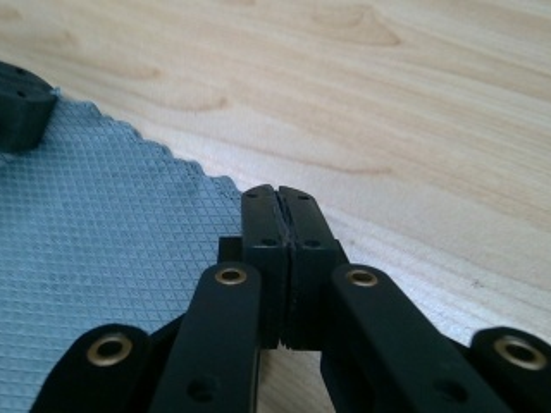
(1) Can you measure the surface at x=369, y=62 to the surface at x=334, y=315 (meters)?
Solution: 0.117 m
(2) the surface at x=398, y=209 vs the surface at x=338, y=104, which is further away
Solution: the surface at x=338, y=104
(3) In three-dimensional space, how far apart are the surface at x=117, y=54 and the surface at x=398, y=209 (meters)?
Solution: 0.130 m
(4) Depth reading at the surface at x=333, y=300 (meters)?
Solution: 0.070 m
